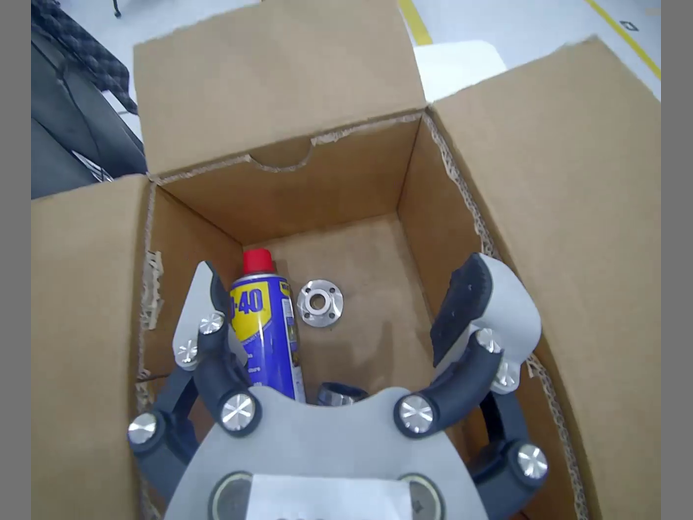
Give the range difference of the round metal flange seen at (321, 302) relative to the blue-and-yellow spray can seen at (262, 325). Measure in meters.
about 0.059 m
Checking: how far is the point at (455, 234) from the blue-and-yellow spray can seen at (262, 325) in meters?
about 0.185 m
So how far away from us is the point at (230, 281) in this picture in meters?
about 0.268 m
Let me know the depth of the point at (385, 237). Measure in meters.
about 0.297 m
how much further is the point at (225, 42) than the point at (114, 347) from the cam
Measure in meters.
about 0.041 m
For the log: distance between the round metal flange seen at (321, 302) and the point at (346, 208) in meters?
about 0.115 m
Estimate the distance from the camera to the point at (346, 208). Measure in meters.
about 0.277 m
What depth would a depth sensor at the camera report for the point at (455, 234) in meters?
about 0.166 m
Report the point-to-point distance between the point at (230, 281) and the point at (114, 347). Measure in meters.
about 0.135 m
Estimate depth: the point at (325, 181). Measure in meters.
about 0.226 m
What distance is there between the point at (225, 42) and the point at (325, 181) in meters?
about 0.137 m
